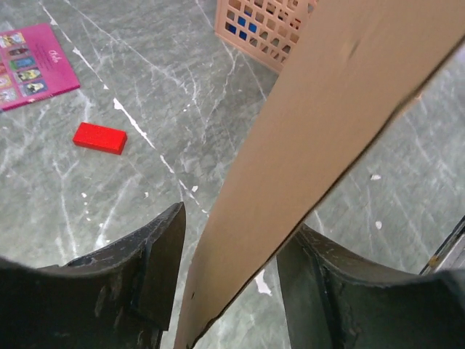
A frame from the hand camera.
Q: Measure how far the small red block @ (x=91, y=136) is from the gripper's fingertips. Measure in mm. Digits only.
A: 275
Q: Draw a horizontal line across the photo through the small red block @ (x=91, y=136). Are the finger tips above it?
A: no
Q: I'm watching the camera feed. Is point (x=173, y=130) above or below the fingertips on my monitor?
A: above
